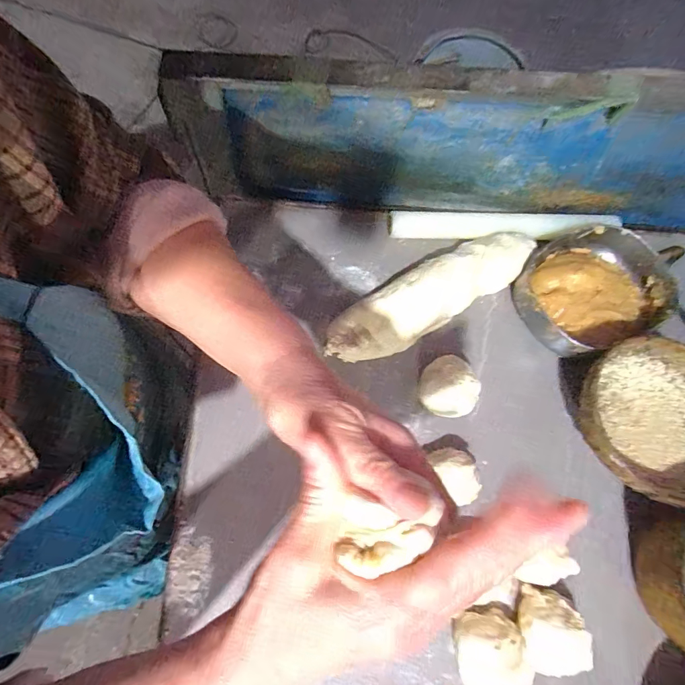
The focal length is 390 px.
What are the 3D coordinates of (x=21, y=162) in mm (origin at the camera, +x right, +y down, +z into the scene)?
(-128, -72, 156)

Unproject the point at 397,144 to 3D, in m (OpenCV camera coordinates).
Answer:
(0.059, -0.212, 0.420)

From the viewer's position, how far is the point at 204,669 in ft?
0.570

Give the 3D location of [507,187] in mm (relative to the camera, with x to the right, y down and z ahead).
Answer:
(196, -184, 466)

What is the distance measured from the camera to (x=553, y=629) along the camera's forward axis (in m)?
0.322

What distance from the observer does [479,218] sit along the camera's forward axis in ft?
1.567

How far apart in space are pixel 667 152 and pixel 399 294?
13.21 inches

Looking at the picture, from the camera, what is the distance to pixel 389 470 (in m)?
0.174

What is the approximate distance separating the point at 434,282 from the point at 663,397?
26.4cm

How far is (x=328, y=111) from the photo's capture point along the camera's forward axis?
0.380 metres

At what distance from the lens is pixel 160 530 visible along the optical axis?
466mm

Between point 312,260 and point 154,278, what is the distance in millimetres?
229

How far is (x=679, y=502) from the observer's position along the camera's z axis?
0.330 m

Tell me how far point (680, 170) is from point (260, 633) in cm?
59.6

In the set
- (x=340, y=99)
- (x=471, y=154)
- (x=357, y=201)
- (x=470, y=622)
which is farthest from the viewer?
(x=357, y=201)

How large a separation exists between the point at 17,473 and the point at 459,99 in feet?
1.372

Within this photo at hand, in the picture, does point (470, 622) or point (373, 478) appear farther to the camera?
point (470, 622)

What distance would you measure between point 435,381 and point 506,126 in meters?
0.264

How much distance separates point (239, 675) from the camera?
0.552ft

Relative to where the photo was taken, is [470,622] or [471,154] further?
[471,154]

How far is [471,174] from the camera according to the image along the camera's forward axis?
45.9 centimetres

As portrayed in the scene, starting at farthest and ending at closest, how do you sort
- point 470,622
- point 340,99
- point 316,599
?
point 340,99
point 470,622
point 316,599
